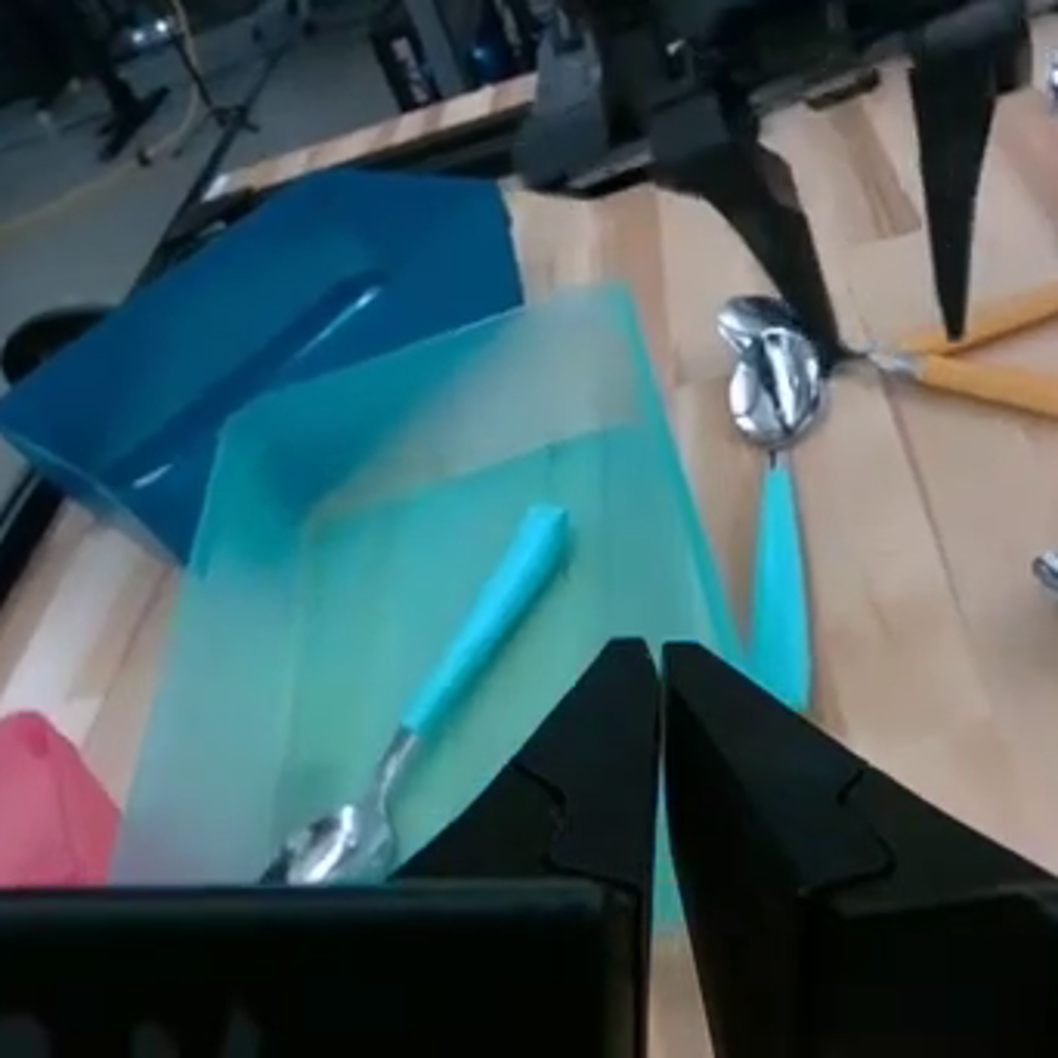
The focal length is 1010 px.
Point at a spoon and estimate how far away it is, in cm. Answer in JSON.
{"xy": [341, 852], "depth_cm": 32.2}
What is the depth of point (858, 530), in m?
0.368
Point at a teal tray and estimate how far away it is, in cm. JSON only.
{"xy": [388, 459], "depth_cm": 46.9}
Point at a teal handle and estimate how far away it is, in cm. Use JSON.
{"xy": [533, 558], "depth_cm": 39.5}
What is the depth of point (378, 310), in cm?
49.5
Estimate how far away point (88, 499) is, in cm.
49.5
